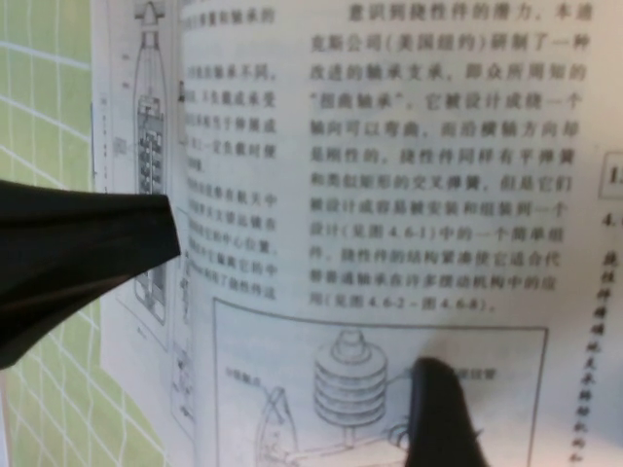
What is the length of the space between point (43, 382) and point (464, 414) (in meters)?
0.457

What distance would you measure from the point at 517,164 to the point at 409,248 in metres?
0.027

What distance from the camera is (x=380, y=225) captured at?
0.125 metres

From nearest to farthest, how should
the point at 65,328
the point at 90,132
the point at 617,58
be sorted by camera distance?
the point at 617,58 → the point at 90,132 → the point at 65,328

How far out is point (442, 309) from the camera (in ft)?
0.409

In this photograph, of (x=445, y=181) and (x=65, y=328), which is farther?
(x=65, y=328)

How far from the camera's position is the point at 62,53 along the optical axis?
33.8cm

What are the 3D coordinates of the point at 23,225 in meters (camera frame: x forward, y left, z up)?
(0.150, 0.072, 0.005)

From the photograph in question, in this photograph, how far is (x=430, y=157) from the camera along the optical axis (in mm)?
119

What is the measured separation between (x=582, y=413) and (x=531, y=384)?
0.038 ft

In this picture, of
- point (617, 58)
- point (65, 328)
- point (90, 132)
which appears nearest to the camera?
point (617, 58)

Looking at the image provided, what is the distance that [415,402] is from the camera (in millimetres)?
100

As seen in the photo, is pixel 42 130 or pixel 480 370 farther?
pixel 42 130

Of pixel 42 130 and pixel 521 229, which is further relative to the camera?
pixel 42 130

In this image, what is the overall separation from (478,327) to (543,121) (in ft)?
0.141

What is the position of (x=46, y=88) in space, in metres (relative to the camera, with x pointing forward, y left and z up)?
(0.368, 0.163, 0.098)

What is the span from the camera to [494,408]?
4.99 inches

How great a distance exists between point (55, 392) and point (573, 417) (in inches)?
16.62

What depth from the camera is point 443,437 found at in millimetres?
88

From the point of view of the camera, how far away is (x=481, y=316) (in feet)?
0.404

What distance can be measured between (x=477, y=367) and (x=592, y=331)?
0.077ft

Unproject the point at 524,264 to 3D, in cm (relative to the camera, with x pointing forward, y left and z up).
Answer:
(11.9, -4.3, -0.4)

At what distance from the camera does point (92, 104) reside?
12.19 inches
